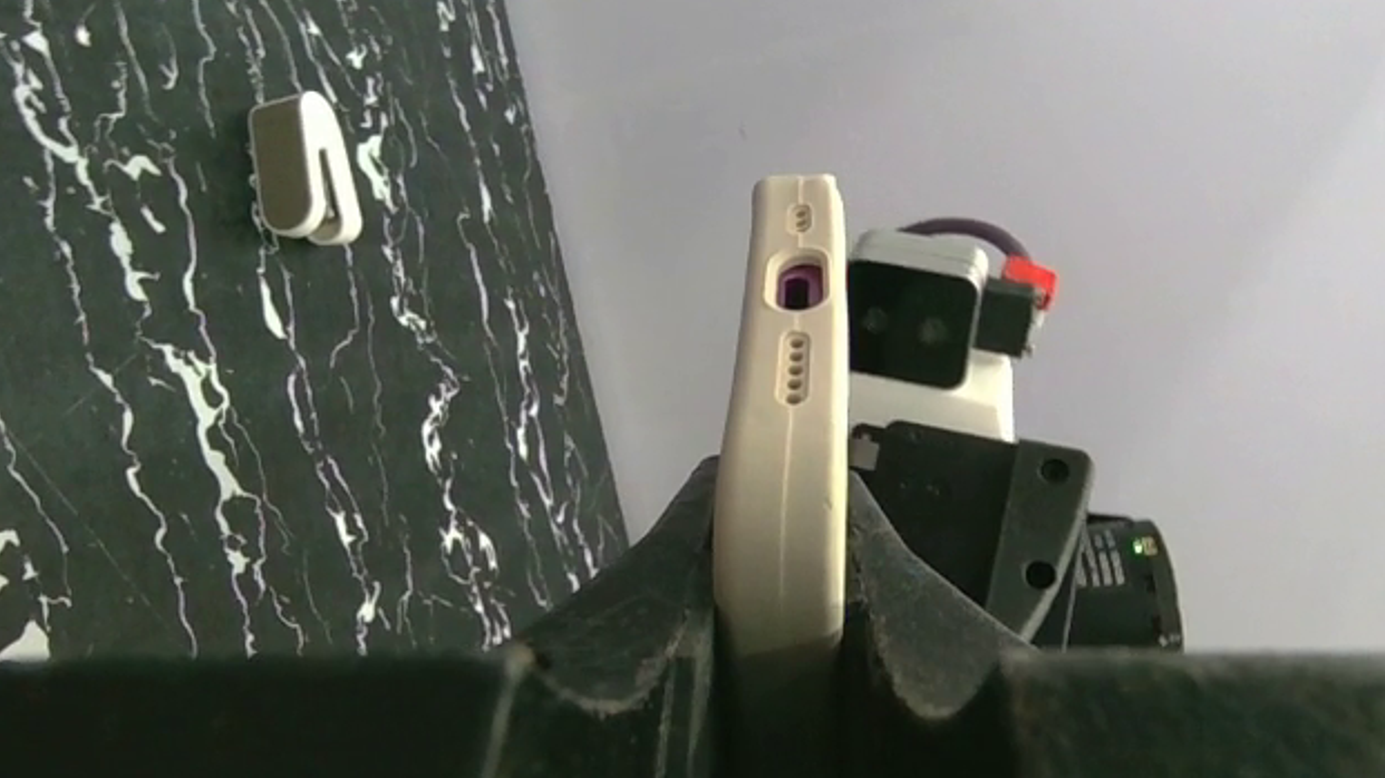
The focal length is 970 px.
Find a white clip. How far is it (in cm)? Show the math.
Location: (302, 168)
Endpoints: (292, 96), (312, 241)
Size in pixels = sqrt((312 - 292)^2 + (241 - 96)^2) = 146 px
Real size ≈ 6.4 cm
Distance = focal length * real size / size in pixels = 970 * 6.4 / 146 = 42.5 cm
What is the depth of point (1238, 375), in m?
0.716
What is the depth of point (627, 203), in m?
0.781
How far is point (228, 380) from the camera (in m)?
0.380
